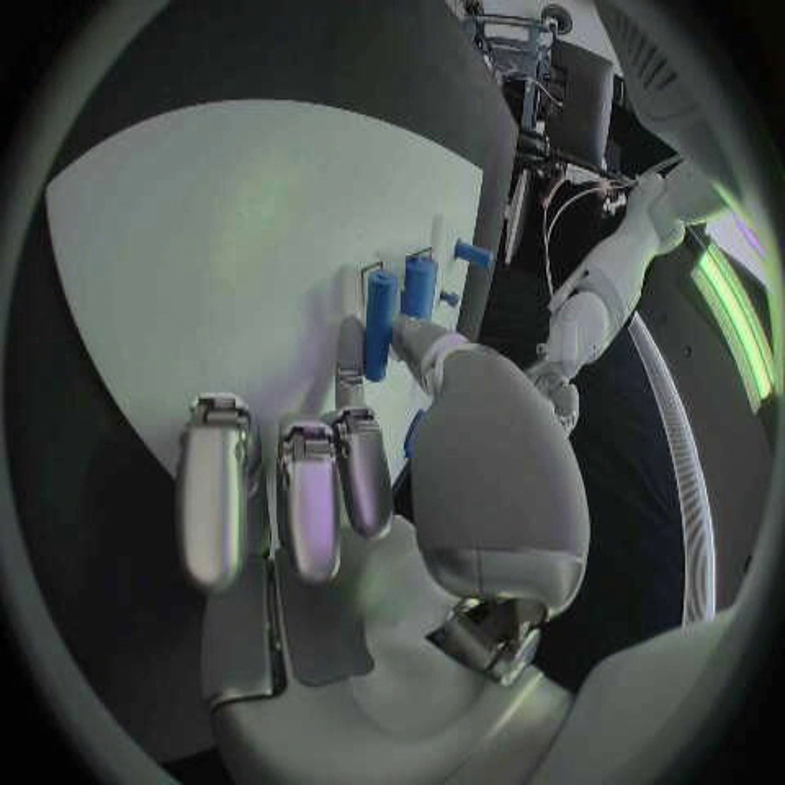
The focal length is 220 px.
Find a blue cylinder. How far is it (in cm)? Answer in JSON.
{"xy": [421, 270], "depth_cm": 13.1}
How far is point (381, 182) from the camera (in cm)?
10.6
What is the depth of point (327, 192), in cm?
8.3
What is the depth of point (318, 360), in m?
0.118
